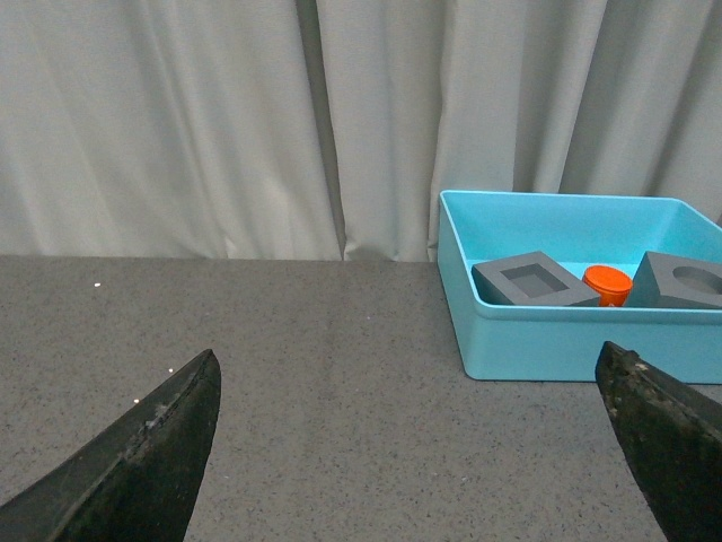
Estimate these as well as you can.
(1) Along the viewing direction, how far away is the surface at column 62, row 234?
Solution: roughly 0.608 m
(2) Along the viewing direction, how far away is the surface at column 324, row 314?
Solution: roughly 0.536 m
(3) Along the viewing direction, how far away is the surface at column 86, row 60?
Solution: roughly 0.481 m
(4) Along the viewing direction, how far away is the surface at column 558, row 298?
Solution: roughly 0.430 m
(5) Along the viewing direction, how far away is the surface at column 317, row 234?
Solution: roughly 0.606 m
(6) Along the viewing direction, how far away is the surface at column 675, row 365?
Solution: roughly 0.428 m
